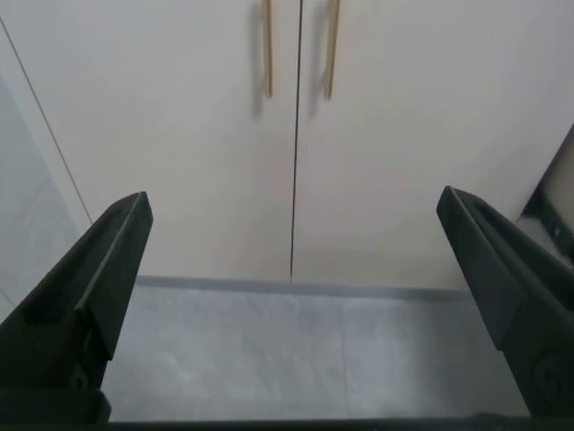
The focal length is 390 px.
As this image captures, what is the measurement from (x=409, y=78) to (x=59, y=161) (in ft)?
1.86

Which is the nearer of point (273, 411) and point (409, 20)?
point (409, 20)

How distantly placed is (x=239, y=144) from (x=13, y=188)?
350 mm

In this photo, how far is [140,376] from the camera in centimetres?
79.4

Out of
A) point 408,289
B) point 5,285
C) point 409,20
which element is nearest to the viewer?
point 409,20

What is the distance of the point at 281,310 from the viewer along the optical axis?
92.4 cm

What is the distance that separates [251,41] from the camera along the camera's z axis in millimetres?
501

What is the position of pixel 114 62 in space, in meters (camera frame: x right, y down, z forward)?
(-0.237, -0.209, 0.524)

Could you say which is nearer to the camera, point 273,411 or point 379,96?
point 379,96

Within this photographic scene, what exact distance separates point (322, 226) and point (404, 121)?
0.25 m

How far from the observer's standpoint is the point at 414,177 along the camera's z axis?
2.109ft

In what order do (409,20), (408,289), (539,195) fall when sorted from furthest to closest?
(408,289), (539,195), (409,20)

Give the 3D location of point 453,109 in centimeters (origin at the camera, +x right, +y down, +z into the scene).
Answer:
(23.4, -14.8, 55.8)

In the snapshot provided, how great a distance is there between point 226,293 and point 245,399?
262 millimetres

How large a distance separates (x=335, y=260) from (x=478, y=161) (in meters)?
0.32

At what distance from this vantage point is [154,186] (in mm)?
671

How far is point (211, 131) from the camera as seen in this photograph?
0.59m

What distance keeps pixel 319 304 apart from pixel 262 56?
60.9 cm

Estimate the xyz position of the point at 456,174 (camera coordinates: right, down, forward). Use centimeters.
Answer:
(26.9, -6.5, 63.4)

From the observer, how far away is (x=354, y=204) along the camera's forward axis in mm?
687

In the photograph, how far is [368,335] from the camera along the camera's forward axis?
34.60 inches

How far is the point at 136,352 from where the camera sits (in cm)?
83.3

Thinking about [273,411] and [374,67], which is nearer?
[374,67]
